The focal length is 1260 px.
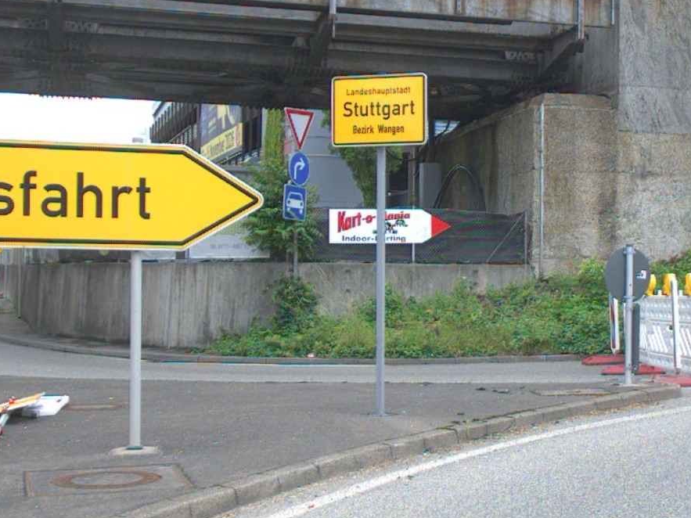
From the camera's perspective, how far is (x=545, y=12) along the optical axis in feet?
81.8

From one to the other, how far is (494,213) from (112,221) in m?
15.9

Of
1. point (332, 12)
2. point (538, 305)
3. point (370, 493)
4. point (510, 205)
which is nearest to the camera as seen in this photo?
point (370, 493)

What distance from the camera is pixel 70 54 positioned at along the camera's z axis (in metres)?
25.5

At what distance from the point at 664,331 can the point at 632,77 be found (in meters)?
9.65

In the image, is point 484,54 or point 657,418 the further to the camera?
point 484,54

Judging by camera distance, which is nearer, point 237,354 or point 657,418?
point 657,418

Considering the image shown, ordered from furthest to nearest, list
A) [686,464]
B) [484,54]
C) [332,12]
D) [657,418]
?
[484,54] > [332,12] > [657,418] > [686,464]

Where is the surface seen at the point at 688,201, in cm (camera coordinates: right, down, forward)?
(704, -114, 2548)

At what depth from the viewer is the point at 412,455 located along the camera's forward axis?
9901 mm

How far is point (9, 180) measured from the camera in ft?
30.9

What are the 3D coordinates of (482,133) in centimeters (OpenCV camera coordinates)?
(309, -271, 2841)

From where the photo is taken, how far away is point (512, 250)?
81.5 ft

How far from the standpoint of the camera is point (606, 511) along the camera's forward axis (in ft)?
25.9

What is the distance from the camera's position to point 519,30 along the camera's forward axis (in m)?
26.4

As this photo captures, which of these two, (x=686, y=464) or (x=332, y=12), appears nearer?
(x=686, y=464)

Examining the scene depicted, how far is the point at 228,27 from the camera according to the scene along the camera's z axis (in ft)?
83.9

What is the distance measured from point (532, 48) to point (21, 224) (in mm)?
18883

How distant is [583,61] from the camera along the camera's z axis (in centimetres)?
2731

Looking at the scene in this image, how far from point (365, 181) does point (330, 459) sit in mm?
48710

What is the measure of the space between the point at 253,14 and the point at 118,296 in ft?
20.4

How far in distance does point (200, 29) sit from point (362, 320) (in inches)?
280

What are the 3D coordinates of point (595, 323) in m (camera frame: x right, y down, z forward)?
(4.17, 1.02, 20.80)
